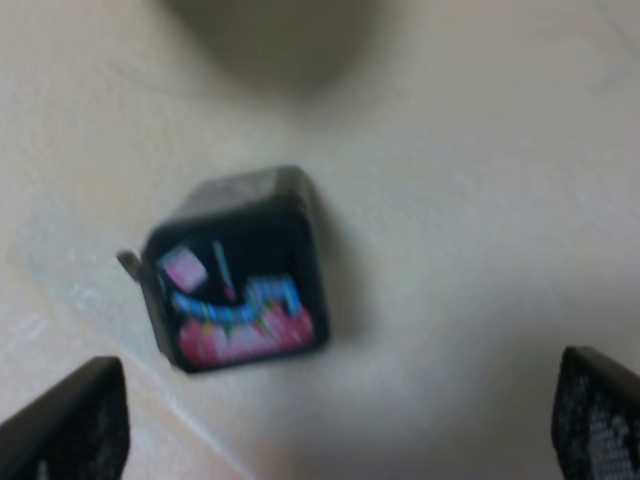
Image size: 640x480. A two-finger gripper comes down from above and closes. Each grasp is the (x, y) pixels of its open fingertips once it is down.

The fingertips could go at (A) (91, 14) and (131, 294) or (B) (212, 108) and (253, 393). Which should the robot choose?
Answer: B

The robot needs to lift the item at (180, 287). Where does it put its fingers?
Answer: [[126, 277], [354, 243]]

